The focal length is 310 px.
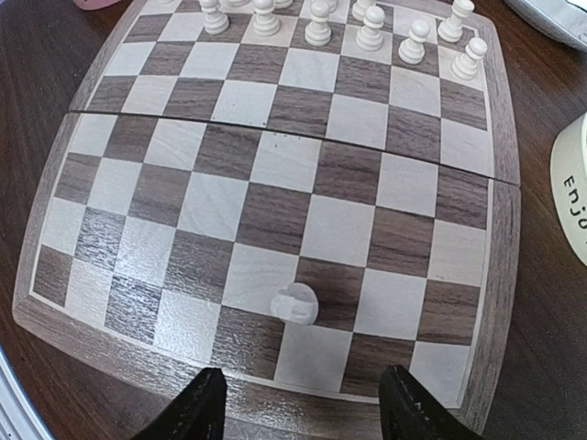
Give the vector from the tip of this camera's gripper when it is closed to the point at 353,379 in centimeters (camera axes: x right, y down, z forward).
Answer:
(2.4, 2.0, 3.6)

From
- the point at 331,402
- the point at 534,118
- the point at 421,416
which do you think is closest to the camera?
the point at 421,416

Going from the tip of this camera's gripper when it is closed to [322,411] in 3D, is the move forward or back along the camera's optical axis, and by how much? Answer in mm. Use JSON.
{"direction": "forward", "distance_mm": 33}

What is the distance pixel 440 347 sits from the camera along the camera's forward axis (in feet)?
0.42

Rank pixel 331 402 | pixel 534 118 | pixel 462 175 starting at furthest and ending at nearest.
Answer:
pixel 534 118 > pixel 462 175 > pixel 331 402

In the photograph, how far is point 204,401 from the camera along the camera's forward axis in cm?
7.4

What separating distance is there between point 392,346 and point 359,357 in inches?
0.63

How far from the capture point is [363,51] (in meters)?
0.17

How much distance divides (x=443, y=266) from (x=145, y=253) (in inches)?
5.75

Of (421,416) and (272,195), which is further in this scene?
(272,195)

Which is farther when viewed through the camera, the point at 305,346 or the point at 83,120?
the point at 83,120

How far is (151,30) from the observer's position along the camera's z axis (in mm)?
176

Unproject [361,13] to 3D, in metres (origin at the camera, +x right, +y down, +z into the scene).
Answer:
(0.040, -0.130, 0.166)

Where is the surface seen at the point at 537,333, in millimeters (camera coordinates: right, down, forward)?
(155, 75, 150)

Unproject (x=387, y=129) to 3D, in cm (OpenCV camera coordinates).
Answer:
(4.6, -4.6, 15.3)

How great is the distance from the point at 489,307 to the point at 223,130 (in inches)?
6.45

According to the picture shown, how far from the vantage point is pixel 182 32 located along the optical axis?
173 mm

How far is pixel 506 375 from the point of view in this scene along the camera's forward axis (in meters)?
0.14

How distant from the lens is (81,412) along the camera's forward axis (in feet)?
0.47

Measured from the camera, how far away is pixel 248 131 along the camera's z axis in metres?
0.15

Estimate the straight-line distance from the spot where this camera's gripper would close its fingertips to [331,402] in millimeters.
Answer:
47

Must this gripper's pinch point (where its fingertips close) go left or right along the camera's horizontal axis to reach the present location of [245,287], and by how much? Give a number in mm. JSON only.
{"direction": "left", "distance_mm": 26}

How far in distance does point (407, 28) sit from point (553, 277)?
192 mm

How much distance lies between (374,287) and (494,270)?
66 mm

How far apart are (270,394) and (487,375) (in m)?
0.11

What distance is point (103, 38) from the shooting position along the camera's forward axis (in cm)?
20.9
